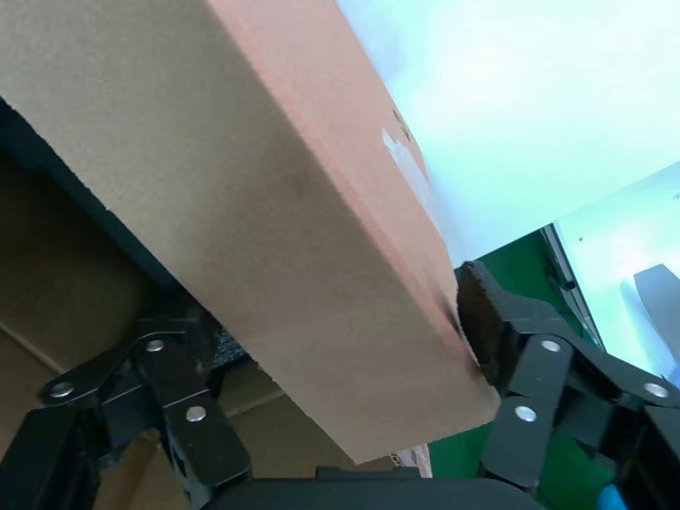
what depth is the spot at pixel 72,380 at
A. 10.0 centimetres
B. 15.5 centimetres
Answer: A
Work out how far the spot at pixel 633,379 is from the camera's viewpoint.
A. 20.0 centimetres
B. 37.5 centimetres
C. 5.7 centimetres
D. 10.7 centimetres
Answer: D
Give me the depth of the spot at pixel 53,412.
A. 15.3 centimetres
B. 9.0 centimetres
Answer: B
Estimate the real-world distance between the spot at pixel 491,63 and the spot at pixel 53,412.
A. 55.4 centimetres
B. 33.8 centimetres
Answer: B
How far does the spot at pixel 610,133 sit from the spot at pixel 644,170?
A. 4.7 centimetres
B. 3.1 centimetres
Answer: A
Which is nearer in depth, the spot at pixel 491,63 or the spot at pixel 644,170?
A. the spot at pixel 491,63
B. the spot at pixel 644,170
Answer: A
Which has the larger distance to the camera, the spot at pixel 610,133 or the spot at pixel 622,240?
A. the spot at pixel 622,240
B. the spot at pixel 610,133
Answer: A
